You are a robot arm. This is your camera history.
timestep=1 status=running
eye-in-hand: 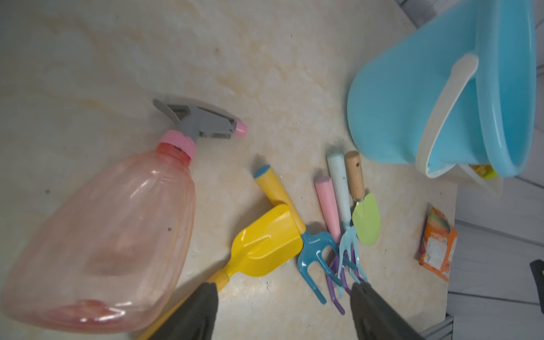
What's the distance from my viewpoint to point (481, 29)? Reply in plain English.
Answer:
I'd say 0.159 meters.
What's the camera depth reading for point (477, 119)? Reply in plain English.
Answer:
It's about 0.176 meters away.
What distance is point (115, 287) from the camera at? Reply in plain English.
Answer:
Roughly 0.117 meters.
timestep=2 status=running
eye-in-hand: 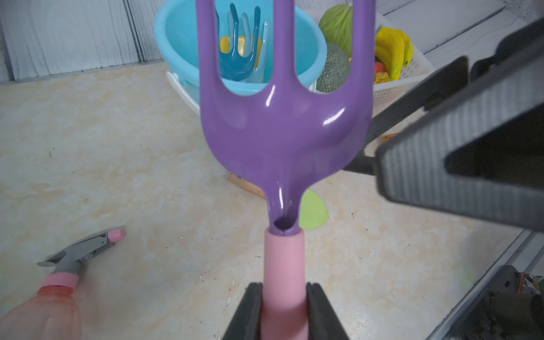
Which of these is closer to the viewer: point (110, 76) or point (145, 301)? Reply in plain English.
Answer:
Pretty sure it's point (145, 301).
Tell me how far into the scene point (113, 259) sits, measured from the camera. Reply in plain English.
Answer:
Roughly 0.263 meters from the viewpoint.
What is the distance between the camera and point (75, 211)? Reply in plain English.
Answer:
0.279 meters or so.
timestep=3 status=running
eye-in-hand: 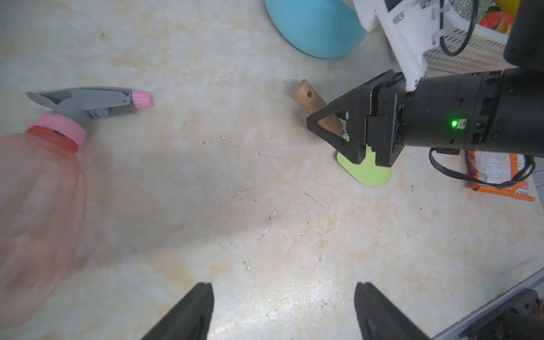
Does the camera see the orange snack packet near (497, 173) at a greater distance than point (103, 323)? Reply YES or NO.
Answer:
YES
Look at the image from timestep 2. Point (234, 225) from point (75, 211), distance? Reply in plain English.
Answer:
The distance is about 0.232 meters.
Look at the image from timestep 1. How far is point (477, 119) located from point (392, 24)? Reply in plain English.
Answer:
Best guess: 0.344 meters.
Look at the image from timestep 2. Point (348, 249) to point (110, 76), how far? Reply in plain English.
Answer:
~0.567 meters
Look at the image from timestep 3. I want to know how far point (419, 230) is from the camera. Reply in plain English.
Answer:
It's roughly 0.299 meters from the lens.
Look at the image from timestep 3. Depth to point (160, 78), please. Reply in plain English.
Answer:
It's about 0.210 meters away.
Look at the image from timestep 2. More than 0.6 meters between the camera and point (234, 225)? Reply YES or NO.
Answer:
NO
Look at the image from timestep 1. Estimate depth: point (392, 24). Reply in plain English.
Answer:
Around 0.401 meters.
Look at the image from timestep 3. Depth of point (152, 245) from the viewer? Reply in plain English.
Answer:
Close to 0.182 meters.
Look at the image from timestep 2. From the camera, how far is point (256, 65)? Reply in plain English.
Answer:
The camera is 0.317 meters from point (256, 65).
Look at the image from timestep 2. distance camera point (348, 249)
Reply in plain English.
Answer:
Roughly 0.329 meters.
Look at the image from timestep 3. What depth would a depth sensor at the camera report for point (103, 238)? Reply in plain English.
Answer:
The depth is 0.171 meters.
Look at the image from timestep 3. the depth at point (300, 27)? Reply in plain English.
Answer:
Estimated at 0.227 meters.
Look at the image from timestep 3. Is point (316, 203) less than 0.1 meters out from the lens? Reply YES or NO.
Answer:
NO
